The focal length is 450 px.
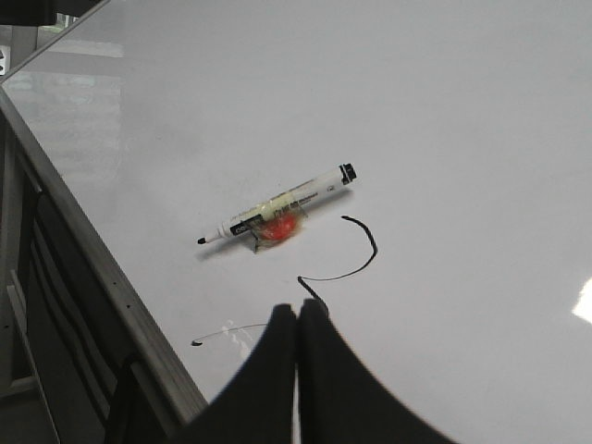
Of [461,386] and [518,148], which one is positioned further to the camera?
[518,148]

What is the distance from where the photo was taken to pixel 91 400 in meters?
0.525

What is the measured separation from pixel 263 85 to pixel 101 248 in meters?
0.234

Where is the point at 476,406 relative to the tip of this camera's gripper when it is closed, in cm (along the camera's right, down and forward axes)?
(9.7, 7.5, 13.5)

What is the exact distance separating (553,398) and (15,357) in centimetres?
125.8

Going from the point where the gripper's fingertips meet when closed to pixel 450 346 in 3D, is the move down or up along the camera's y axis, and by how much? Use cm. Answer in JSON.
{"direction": "down", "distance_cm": 4.9}

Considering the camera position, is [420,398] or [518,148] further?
[518,148]

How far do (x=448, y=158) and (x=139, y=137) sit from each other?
34.9 cm

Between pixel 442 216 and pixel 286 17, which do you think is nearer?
pixel 442 216

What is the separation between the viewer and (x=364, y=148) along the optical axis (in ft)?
1.271

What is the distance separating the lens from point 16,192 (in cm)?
85.8

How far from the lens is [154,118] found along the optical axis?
0.533 m

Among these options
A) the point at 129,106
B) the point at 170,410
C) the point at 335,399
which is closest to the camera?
the point at 335,399

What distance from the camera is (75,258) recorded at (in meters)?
0.477

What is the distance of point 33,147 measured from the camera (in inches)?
23.43

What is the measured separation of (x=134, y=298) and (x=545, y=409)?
0.303 m

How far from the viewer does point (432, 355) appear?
276 mm

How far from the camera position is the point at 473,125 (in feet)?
1.174

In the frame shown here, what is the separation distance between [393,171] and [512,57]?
142 mm

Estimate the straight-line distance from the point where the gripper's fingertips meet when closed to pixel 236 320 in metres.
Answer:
0.234

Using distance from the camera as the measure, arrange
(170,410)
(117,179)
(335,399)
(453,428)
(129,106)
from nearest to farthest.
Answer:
1. (335,399)
2. (453,428)
3. (170,410)
4. (117,179)
5. (129,106)

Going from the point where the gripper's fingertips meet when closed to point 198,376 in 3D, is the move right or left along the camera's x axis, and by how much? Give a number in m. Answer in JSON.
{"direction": "left", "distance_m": 0.073}

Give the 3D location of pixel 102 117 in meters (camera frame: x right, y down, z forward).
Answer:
(-0.251, -0.121, 0.579)

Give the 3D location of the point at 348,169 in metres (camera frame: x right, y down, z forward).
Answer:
(0.038, -0.034, 0.355)

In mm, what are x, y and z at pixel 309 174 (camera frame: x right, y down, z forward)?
(8, -33, 396)

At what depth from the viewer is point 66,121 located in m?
0.606

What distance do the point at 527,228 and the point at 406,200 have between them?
0.084 m
